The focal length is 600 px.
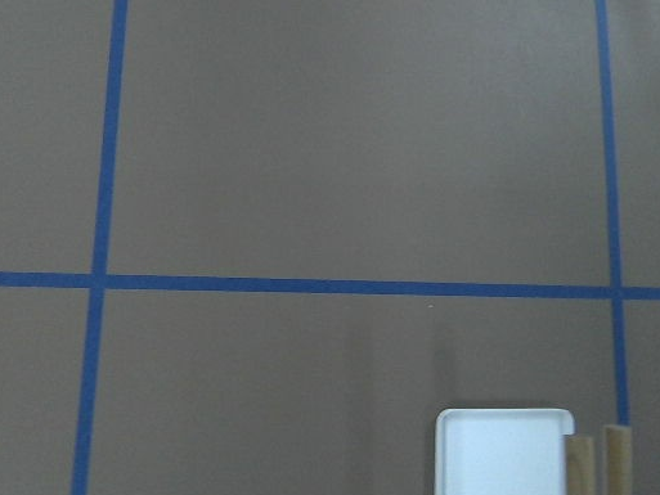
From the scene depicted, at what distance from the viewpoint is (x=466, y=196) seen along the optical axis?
477 mm

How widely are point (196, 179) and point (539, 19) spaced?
321 mm

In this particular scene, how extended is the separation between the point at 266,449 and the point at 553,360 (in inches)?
9.08

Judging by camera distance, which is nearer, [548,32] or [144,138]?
[144,138]

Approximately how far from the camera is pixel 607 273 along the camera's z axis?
48.9 centimetres

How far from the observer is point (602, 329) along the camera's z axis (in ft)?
1.58

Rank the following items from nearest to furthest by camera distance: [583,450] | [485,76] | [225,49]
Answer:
[583,450], [225,49], [485,76]

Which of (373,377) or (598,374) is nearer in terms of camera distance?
(373,377)

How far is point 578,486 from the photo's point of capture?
0.32 meters

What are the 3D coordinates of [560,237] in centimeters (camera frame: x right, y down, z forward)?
(18.6, -0.8, 48.6)

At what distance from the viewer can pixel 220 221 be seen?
1.444 ft

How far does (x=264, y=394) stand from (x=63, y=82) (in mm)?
270

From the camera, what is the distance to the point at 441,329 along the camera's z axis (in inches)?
18.04

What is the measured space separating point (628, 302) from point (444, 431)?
0.19m

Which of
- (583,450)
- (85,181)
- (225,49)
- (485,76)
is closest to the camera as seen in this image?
(583,450)

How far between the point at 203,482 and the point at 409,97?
12.91 inches

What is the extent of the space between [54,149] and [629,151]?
459 millimetres

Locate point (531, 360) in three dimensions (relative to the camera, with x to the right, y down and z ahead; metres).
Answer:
(0.157, 0.088, 0.467)

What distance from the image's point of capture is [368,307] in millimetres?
451

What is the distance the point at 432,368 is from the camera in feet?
1.49

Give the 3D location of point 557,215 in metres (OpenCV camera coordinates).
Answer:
(0.185, -0.026, 0.489)

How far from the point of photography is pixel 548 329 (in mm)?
474

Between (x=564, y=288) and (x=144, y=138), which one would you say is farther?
(x=564, y=288)
